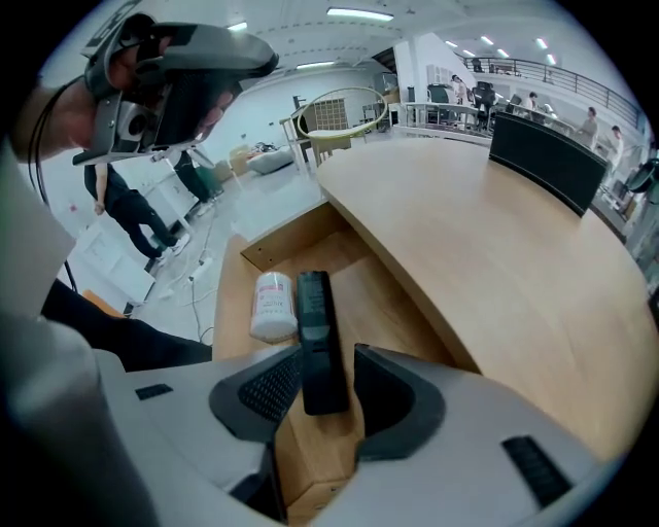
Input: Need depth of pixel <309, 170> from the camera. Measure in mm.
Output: 1837
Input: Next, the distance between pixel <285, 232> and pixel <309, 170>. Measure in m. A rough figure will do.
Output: 2.00
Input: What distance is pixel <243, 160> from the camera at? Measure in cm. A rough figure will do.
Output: 298
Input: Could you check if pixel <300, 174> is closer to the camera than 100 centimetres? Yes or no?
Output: no
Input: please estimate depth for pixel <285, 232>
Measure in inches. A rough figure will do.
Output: 10
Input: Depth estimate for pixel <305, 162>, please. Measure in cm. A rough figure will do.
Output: 216
